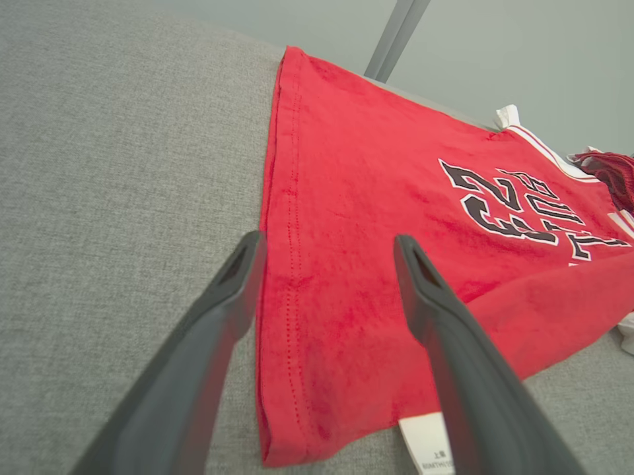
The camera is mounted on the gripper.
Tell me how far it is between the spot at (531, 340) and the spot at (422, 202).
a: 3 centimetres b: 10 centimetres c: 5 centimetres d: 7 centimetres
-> b
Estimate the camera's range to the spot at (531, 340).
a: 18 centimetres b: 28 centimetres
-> a
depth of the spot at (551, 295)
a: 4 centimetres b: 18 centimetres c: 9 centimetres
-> b
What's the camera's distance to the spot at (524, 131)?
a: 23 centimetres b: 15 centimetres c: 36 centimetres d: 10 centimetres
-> c
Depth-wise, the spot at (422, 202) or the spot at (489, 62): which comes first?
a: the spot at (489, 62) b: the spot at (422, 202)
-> b
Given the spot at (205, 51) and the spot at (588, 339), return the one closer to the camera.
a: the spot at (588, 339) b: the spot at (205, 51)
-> a
